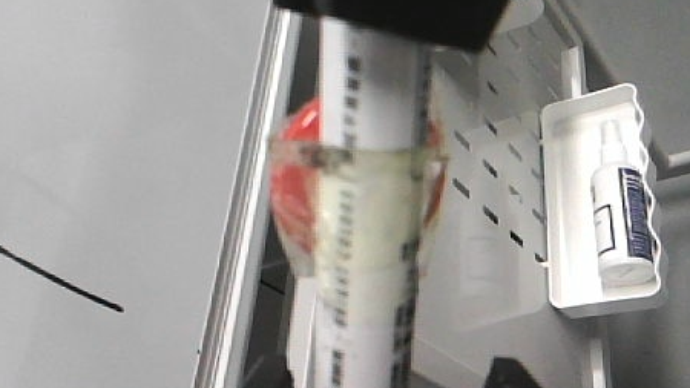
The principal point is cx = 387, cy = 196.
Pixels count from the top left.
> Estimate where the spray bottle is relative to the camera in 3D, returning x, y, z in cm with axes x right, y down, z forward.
(18.1, 0.9, 58.9)
